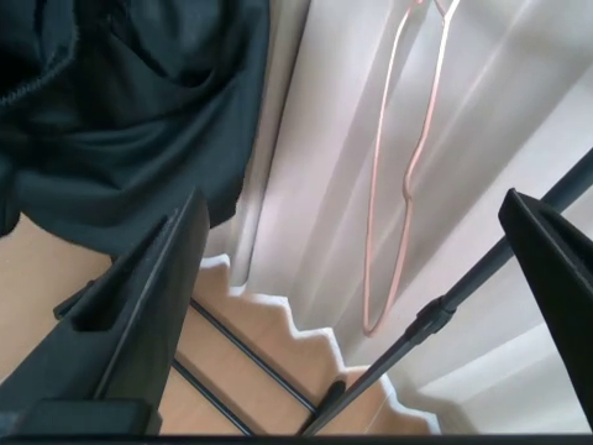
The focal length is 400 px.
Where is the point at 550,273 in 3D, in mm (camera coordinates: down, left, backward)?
(18, -90, -133)

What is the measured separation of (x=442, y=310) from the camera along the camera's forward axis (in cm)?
50.4

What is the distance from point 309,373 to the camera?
1.336 m

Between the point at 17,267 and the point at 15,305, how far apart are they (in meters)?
0.132

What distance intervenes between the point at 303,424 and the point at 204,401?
1.014ft

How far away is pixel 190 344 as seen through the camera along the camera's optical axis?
131.2 centimetres

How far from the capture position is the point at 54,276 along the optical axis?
129.1cm

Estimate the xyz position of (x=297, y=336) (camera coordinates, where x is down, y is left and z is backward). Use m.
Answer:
(0.407, -0.005, -1.416)

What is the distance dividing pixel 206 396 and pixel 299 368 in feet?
1.018

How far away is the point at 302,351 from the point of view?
4.542 ft

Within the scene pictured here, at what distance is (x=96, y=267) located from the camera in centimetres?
135.1

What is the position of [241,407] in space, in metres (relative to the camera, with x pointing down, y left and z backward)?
(0.566, 0.166, -1.224)

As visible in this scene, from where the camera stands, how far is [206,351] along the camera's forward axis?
4.310 feet

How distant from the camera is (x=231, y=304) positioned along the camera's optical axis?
4.729ft

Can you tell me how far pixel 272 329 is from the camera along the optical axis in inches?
55.63

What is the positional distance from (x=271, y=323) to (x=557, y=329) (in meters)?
1.353

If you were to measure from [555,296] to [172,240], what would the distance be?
13.5cm
